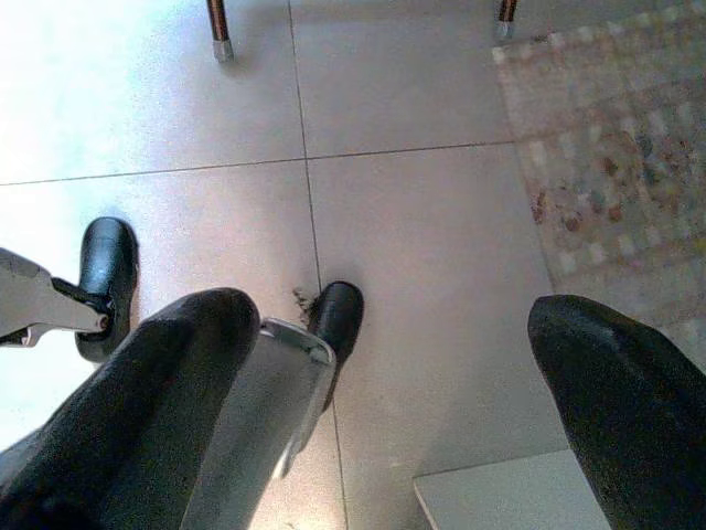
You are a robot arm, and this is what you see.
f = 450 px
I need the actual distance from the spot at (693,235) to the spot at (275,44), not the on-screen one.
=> 74.3 cm
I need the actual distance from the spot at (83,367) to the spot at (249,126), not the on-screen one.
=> 41.6 cm
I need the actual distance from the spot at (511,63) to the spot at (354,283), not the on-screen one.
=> 42.6 cm
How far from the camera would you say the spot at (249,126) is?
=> 64.7 cm
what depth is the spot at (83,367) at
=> 62.3 cm
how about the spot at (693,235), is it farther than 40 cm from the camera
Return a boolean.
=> true
